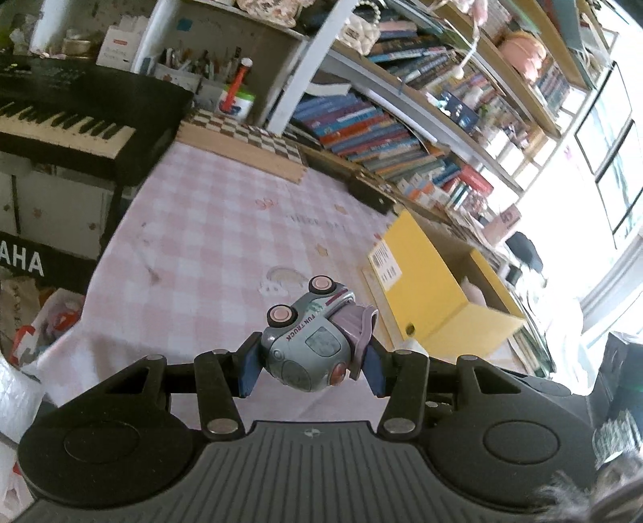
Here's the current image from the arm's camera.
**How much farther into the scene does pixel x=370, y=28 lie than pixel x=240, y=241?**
14.4 centimetres.

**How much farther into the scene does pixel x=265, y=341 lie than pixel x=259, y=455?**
7.7 centimetres.

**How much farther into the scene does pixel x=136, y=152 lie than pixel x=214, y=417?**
33.9 centimetres.

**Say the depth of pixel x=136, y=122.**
44.2 centimetres.

